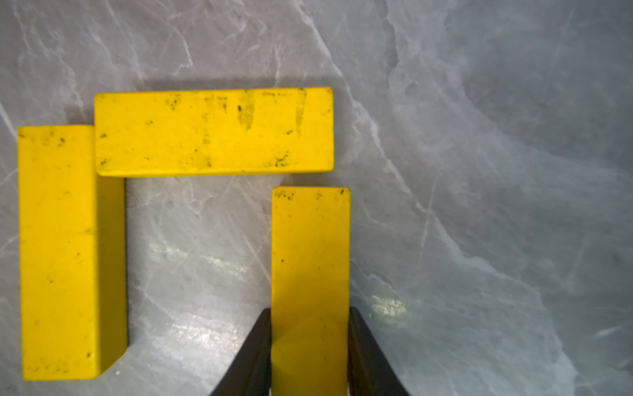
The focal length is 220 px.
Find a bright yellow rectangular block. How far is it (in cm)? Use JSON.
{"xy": [311, 211], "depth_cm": 8.3}
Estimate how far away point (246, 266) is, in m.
0.10
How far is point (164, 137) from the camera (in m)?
0.08
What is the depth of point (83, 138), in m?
0.08
